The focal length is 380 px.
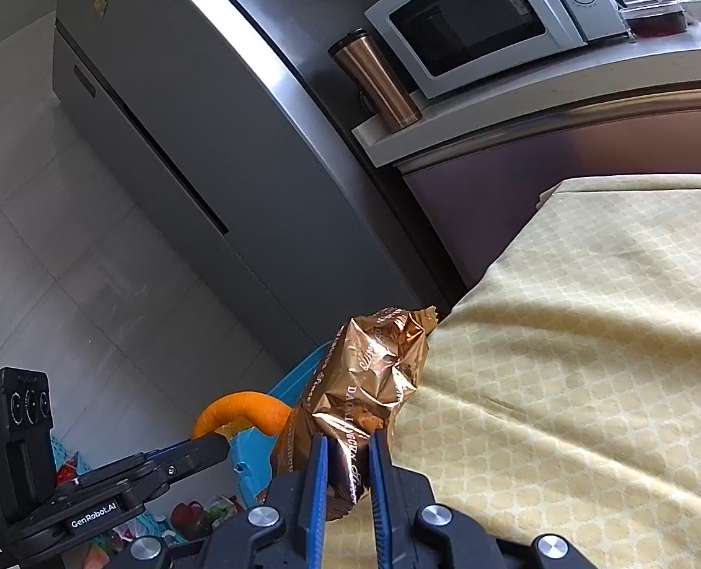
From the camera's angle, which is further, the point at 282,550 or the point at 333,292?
the point at 333,292

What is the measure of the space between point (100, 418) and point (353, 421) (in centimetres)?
142.1

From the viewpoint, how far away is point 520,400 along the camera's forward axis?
173 millimetres

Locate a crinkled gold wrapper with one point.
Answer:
(361, 400)

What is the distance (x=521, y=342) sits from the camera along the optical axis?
205mm

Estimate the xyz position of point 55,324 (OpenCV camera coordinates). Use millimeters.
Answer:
(-1055, 92, 1062)

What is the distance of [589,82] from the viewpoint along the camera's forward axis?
1.203ft

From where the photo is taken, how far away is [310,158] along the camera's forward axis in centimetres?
65.2

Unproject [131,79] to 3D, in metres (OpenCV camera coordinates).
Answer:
(-0.543, -0.554, 0.755)

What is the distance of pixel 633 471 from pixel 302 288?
0.93 m

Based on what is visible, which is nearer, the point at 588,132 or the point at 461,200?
the point at 588,132

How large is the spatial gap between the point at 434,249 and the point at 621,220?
0.56 m

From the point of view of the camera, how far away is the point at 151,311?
1.30 metres

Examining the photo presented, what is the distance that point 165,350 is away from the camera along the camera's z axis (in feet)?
4.31

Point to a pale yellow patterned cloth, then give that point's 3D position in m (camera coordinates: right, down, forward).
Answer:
[621,355], at (0.136, 0.029, 0.153)

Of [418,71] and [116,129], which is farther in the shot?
[116,129]

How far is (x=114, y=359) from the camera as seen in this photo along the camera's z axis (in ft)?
3.90

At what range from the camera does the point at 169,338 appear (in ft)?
4.36

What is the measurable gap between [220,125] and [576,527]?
0.83 m
